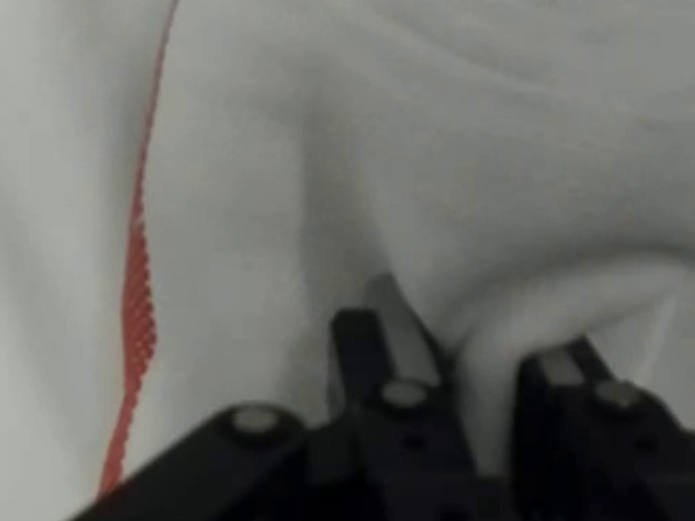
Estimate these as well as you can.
Find the depth of pixel (x=181, y=489). Use a full sentence.
From the lens, pixel (x=181, y=489) is about 10.7 cm away.
Calculate the distance from pixel (x=450, y=483) to pixel (x=140, y=154). Use a full sentence.
The vector from pixel (x=450, y=483) to pixel (x=140, y=154) has a length of 11.1 cm.
What distance is pixel (x=327, y=299) from the camera at? Use a full sentence.
The camera's distance to pixel (x=327, y=299) comes out to 16.6 cm.
Please report the distance between the lens and pixel (x=367, y=227). Use a full sentence.
Pixel (x=367, y=227) sits 15.9 cm from the camera.
i need the depth for pixel (x=450, y=483)
Use a full sentence.
The distance between the lens and pixel (x=450, y=483) is 10.6 cm.
